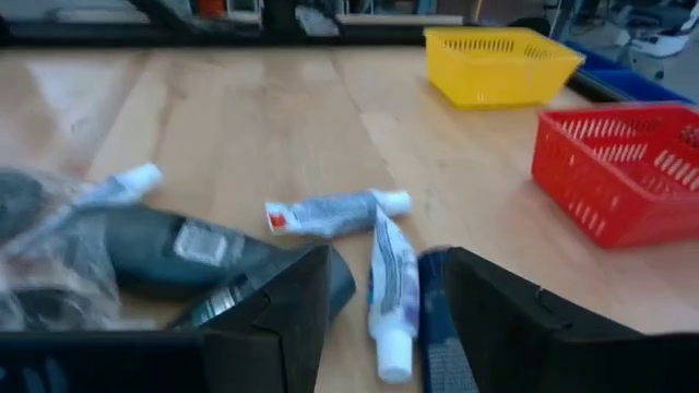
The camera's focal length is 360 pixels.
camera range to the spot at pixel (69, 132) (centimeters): 30.7
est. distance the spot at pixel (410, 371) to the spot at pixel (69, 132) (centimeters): 33.9
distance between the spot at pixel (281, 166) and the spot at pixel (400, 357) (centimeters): 18.4
